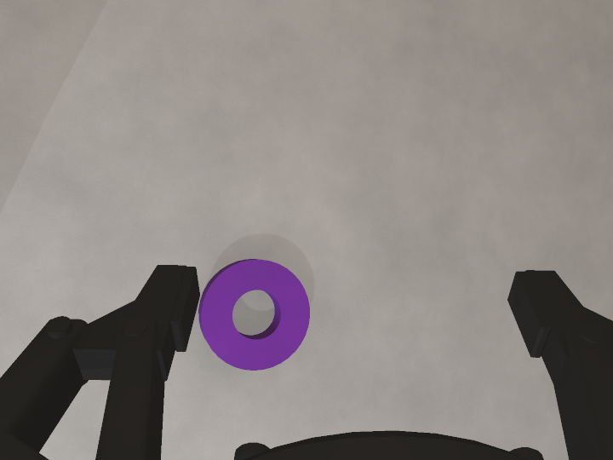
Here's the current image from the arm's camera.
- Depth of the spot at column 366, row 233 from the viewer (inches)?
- Estimated at 15.6 inches.
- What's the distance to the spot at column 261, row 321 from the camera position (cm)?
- 37.2 centimeters or so.
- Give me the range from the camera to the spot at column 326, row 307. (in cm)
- Roughly 38.6 centimeters.
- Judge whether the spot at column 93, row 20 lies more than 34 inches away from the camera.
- No.
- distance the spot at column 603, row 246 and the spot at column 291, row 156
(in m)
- 0.276 meters
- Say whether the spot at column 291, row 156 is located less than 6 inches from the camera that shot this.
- No.
